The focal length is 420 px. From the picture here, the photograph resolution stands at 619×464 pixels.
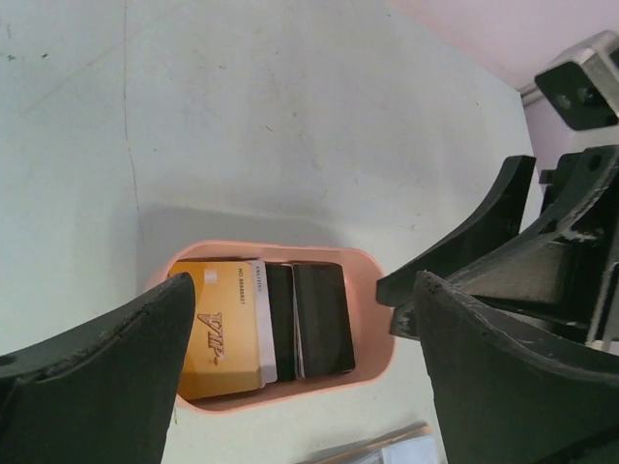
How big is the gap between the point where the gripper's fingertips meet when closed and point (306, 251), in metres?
0.16

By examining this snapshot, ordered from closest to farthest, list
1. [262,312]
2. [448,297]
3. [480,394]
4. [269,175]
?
1. [480,394]
2. [448,297]
3. [262,312]
4. [269,175]

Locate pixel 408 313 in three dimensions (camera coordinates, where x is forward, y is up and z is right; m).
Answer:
(0.190, -0.037, 0.045)

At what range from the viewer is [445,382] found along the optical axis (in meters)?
0.12

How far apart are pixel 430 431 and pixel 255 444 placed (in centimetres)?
19.0

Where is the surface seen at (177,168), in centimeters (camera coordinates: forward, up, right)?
(30.0, 4.6, -9.5)

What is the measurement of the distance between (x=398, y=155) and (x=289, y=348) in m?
0.27

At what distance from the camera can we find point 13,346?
0.707ft

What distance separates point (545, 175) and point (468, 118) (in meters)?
0.39

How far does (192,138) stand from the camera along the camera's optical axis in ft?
1.03

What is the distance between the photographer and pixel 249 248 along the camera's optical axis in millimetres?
282

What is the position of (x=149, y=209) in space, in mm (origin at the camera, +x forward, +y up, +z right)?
(279, 15, -108)

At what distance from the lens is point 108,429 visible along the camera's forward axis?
85 mm

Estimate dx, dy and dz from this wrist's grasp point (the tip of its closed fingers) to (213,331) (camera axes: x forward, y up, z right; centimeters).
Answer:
(12.0, -4.6, -6.0)

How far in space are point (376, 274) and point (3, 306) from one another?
0.822ft

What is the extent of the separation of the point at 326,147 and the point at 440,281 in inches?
11.39

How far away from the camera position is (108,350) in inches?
3.35

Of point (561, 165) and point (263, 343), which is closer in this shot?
point (561, 165)

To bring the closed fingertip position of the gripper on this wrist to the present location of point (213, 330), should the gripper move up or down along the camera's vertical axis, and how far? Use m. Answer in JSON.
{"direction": "down", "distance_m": 0.045}

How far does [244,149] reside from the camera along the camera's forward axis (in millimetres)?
341

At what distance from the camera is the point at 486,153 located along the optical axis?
2.002ft

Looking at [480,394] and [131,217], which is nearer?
[480,394]

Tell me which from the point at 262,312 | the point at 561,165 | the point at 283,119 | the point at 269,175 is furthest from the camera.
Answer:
the point at 283,119

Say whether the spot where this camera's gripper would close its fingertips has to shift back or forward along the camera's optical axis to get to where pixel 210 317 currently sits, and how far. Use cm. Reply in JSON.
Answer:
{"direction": "forward", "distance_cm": 12.1}

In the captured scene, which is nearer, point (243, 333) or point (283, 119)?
point (243, 333)

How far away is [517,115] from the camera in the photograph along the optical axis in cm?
72.5

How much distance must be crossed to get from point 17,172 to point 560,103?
0.31 meters
